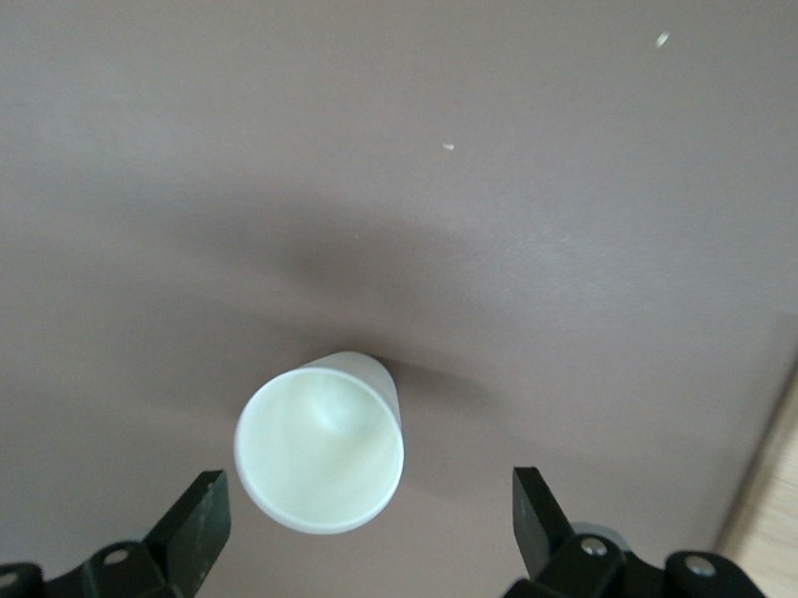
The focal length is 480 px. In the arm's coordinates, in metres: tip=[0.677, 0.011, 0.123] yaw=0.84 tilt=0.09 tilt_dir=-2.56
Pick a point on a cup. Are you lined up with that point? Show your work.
Cup: at (321, 441)
Going straight down, the gripper lands at: (391, 409)
Gap right in the image: about -0.044 m
Gap up in the image: about -0.030 m
Image right, in the arm's axes = (cos(yaw), sin(yaw)) = (cos(0.84), sin(0.84)) = (0.667, 0.745)
Image up, in the arm's axes = (-sin(yaw), cos(yaw)) = (-0.745, 0.667)
Move = gap right * image right + gap up * image up = -0.044 * (0.667, 0.745) + (-0.030) * (-0.745, 0.667) = (-0.007, -0.053) m
Goal = tip + move = (0.677, 0.011) + (-0.007, -0.053) = (0.670, -0.042) m
Length of the move = sqrt((-0.007)^2 + (-0.053)^2) = 0.053 m
Lined up (within 0.02 m)? 0.053 >= 0.02, so no
